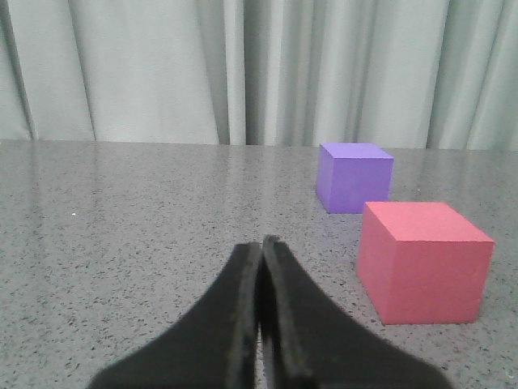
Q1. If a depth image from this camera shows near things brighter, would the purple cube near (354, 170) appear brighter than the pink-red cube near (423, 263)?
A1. No

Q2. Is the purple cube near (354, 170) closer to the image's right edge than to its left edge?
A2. Yes

